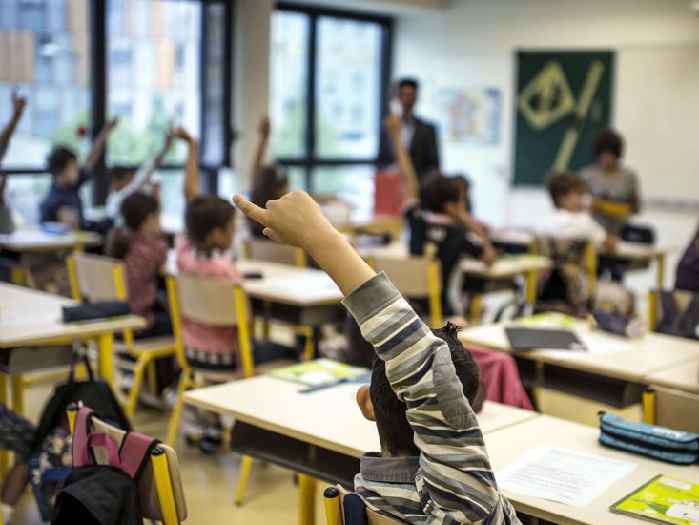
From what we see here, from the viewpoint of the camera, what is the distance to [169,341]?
4.35 m

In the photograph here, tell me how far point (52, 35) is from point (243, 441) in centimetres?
577

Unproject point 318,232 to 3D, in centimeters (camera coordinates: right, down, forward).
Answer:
(-5, -4, 142)

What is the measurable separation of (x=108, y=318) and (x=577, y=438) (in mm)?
1732

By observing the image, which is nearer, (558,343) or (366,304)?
(366,304)

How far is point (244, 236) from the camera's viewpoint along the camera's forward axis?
19.8 feet

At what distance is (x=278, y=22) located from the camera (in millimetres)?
9337

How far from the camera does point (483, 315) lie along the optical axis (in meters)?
6.92

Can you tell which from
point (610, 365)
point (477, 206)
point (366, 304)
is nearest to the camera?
point (366, 304)

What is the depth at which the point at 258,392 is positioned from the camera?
2691 mm

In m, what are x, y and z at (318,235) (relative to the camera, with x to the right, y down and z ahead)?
(-0.05, -0.04, 1.42)

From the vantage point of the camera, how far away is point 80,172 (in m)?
6.30

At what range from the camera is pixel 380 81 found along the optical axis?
10.4 metres

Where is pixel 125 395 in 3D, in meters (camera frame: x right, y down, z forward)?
(-1.10, 0.66, 4.86)

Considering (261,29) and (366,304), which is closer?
(366,304)

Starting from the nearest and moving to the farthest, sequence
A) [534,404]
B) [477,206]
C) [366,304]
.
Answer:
[366,304] → [534,404] → [477,206]

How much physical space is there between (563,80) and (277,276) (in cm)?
525

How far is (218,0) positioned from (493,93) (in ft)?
9.67

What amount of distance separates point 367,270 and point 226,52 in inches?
275

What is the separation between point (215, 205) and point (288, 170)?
5.66m

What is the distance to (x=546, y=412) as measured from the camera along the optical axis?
15.3 ft

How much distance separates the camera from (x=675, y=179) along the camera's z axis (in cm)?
835

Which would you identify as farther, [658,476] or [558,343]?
[558,343]
